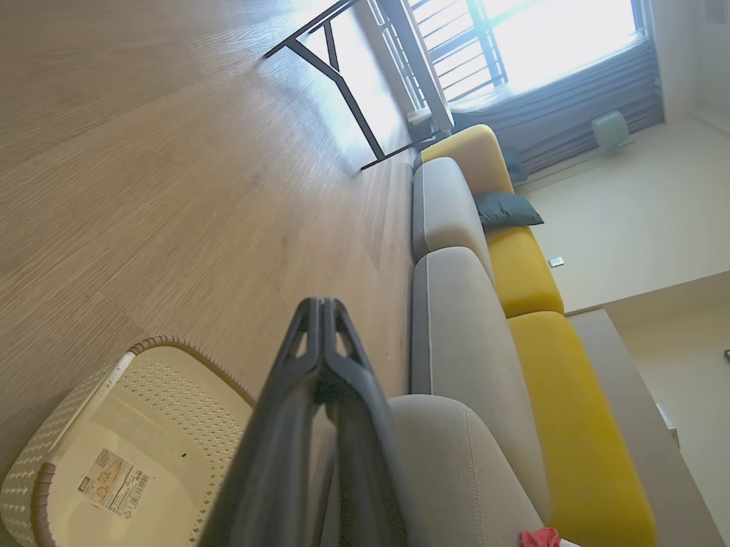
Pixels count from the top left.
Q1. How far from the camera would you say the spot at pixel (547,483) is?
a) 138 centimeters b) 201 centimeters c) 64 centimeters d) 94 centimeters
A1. a) 138 centimeters

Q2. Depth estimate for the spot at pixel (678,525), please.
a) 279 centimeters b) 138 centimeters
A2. b) 138 centimeters

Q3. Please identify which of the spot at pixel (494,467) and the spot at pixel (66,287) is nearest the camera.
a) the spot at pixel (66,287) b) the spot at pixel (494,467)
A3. a) the spot at pixel (66,287)

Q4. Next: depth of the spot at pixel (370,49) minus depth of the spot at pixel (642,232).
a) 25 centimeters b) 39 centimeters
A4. b) 39 centimeters

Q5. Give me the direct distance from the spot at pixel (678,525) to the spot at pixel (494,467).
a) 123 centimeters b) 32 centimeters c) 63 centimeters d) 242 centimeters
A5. a) 123 centimeters

